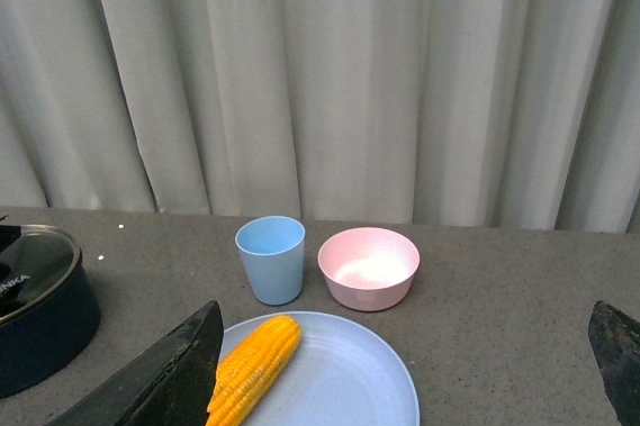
[request] What's the forward offset of the corn at pixel column 249, row 370 from the fingertips along the tool axis?
A) 4 inches
B) 7 inches
C) 5 inches
[reply] B)
[request] Camera frame question: should the TCP go up or down to point at the corn at pixel column 249, row 370?
A) up
B) down
[reply] B)
[request] Tell me the sideways distance I'd have to cover to line up with the corn at pixel column 249, row 370.
A) right by 4 inches
B) left by 4 inches
[reply] B)
